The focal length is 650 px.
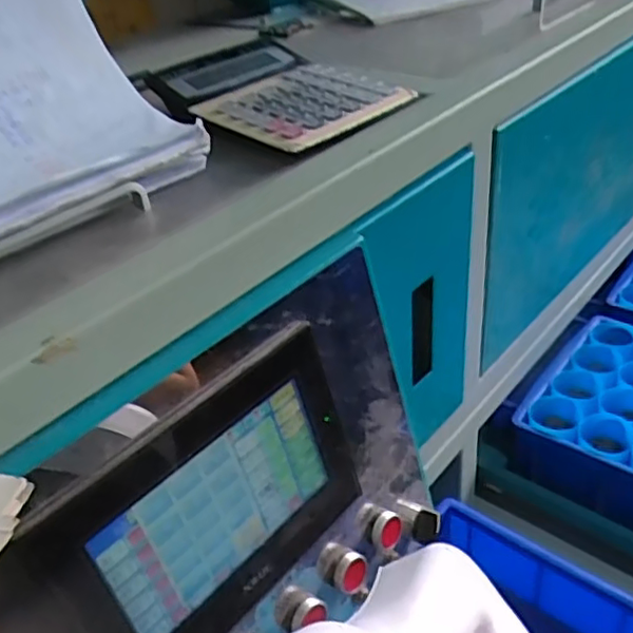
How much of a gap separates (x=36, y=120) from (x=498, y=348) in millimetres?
527

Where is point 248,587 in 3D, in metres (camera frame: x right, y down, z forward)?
(-0.042, 0.168, 0.404)

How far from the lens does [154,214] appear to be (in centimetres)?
42.8

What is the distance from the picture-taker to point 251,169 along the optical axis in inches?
18.05

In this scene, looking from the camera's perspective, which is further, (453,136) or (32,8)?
(453,136)

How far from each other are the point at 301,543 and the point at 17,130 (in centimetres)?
32.5

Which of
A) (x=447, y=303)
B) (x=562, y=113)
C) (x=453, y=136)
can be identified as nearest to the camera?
(x=453, y=136)

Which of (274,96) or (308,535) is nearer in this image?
(308,535)

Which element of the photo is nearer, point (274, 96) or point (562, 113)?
point (274, 96)

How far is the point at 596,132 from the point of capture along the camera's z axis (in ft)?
2.519

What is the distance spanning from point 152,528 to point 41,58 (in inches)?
12.36

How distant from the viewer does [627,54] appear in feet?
2.496

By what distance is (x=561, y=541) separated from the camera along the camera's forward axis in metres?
0.844

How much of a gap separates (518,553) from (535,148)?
0.417m

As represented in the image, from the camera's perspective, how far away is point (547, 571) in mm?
665

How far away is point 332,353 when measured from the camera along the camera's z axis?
17.35 inches

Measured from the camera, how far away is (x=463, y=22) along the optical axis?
79.4 centimetres

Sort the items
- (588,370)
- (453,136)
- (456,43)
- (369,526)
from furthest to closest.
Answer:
(588,370) > (456,43) > (453,136) > (369,526)

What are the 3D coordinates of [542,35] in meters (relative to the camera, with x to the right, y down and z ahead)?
(0.241, -0.299, 0.694)

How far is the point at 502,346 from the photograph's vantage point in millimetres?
745

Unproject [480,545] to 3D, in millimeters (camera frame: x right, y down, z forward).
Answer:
(179, 251, 712)

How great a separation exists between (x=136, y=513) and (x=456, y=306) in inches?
15.37

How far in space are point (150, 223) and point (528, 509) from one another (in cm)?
66.3
